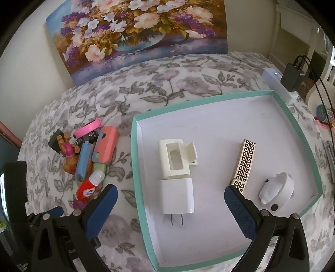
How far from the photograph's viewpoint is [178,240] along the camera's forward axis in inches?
5.38

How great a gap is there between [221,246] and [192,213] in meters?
0.07

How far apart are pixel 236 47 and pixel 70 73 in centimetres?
65.3

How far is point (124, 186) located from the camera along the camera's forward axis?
184mm

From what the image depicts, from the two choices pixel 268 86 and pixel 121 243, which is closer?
pixel 121 243

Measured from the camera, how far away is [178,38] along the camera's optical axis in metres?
0.29

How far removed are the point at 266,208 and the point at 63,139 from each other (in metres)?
0.36

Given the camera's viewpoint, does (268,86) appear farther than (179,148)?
Yes

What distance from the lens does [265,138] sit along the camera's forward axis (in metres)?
0.17

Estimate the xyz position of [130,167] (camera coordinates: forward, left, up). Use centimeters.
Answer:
(19.6, 6.3, -3.2)

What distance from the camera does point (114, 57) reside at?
32.5 centimetres

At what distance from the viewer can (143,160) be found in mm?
194

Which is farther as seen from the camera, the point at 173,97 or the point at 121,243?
the point at 173,97

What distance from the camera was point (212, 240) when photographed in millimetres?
129

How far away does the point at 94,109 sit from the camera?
280mm

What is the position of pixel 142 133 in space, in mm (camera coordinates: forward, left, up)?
(215, 48, 23)

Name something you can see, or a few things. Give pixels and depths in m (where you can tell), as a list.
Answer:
- gold patterned bar (243, 165): 0.150 m
- teal-rimmed tray (133, 159): 0.172 m
- cream clip (174, 159): 0.162 m
- flower painting (136, 31)
- black adapter (292, 77)
- white charger plug (177, 195): 0.138 m

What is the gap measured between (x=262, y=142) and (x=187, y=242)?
190mm
